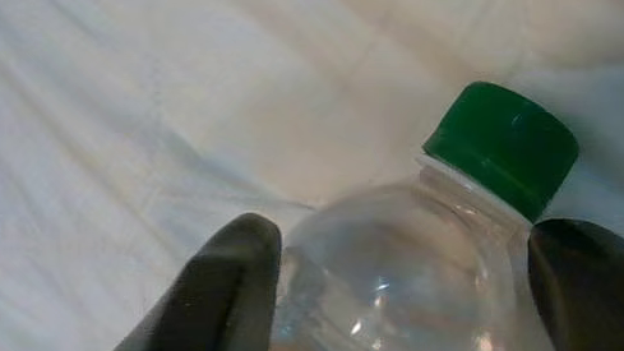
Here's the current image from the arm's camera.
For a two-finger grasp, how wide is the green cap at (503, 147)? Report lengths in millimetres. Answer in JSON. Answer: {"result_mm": 18}
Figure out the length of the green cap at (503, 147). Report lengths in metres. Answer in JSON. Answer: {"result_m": 0.026}
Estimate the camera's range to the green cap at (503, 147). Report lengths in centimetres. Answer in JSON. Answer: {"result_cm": 9.3}
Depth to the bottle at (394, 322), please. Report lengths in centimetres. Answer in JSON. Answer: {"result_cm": 10.3}
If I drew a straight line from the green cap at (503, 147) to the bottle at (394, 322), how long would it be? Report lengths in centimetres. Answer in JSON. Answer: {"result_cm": 4.0}
